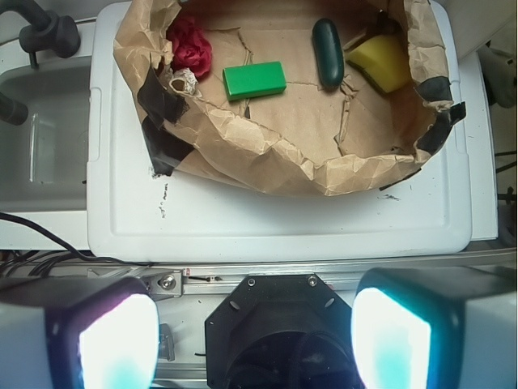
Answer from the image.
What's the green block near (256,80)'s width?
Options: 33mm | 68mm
33mm

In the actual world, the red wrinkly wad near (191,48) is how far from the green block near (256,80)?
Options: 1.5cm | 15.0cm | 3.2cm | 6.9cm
6.9cm

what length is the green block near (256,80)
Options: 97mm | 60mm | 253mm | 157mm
60mm

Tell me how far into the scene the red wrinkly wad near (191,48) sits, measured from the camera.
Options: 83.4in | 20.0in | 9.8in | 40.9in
9.8in

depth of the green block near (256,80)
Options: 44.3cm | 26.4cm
26.4cm

